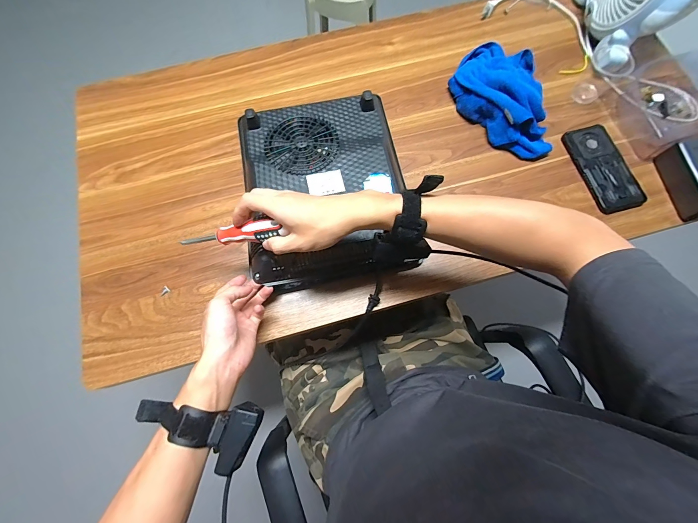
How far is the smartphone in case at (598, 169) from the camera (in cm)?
54.6
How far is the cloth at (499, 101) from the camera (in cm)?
56.5
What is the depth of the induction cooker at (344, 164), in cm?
51.3
